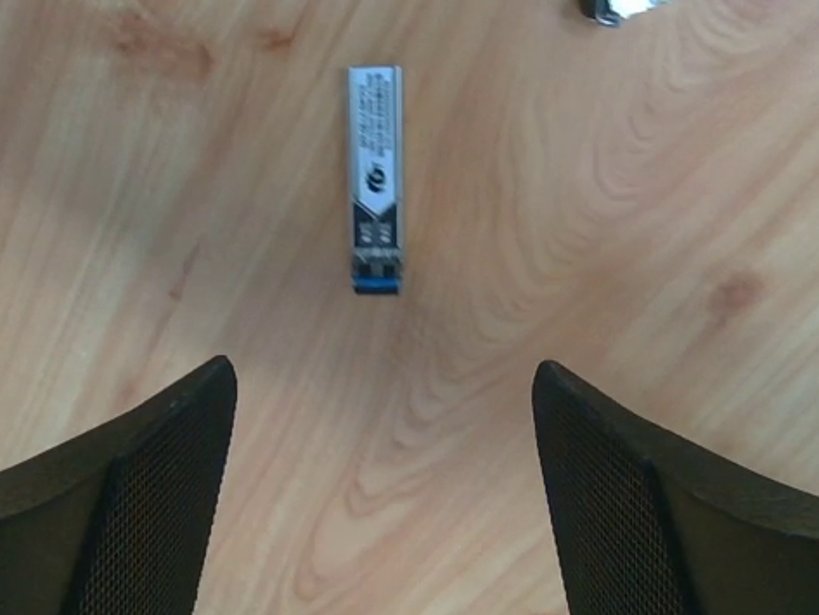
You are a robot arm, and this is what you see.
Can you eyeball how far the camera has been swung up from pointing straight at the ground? 24 deg
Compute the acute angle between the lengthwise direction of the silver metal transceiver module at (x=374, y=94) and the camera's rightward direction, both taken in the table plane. 90 deg
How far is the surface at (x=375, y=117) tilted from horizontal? 13 deg
